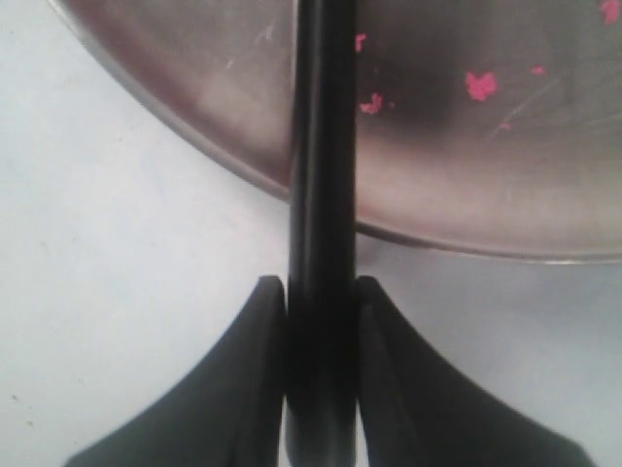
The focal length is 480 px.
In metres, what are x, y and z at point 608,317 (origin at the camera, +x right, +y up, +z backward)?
(0.082, -0.029, -0.133)

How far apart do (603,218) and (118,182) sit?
0.138 meters

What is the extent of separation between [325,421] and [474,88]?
0.290ft

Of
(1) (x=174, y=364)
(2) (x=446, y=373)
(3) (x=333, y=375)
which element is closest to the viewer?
(2) (x=446, y=373)

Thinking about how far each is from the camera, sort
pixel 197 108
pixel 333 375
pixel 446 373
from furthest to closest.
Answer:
pixel 197 108
pixel 333 375
pixel 446 373

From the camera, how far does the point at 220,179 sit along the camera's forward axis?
0.474 ft

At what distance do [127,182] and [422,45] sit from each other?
0.096m

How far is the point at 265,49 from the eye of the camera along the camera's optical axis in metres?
0.126

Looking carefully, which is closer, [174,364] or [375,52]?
[375,52]

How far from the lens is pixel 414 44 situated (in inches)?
4.78

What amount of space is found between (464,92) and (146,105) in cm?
8.8

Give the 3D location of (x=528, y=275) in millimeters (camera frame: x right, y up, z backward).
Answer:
(61, -18, -135)

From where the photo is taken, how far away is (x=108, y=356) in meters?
0.171

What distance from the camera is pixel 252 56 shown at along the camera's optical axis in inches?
5.01

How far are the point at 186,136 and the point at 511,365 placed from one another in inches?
4.60

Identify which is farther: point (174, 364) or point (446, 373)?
point (174, 364)

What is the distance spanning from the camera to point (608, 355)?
13.6 cm

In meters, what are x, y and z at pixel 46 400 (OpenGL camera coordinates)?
(-0.099, -0.071, -0.182)

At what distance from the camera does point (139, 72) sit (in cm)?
13.4

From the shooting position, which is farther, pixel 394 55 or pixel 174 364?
pixel 174 364

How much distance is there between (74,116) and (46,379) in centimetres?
10.0

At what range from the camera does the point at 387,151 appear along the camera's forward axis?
129 mm

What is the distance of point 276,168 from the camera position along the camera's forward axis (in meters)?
0.134
